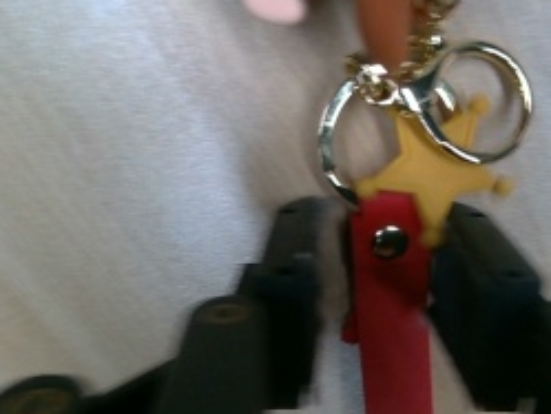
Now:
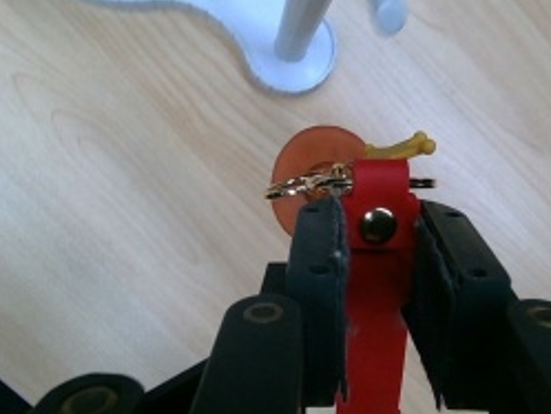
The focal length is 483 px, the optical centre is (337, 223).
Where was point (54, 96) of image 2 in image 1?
out of view
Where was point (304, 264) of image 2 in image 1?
on the gripper
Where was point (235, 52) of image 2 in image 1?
out of view
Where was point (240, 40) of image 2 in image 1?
out of view
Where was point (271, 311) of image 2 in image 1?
on the gripper
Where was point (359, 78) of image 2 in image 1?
out of view
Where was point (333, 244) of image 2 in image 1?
on the gripper
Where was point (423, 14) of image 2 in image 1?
out of view
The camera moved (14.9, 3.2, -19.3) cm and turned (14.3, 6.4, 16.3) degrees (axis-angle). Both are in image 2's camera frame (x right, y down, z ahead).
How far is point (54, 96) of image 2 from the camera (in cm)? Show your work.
In image 1: out of view, so can't triangulate
Depth ≈ 28.9 cm
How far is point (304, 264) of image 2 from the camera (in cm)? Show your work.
In image 1: it moves with the camera, so can't triangulate
Depth ≈ 8.1 cm
